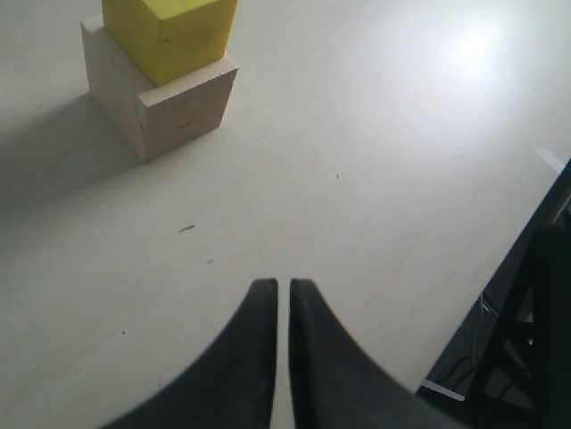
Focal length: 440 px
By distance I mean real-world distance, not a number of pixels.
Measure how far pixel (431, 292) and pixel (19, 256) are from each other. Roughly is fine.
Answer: Close to 33 cm.
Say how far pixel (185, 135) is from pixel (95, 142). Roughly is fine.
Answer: The distance is about 7 cm.
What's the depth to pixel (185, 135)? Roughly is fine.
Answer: Around 36 cm.
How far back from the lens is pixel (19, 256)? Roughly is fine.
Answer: Depth: 30 cm.
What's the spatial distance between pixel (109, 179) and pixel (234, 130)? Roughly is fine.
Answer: 12 cm or so.
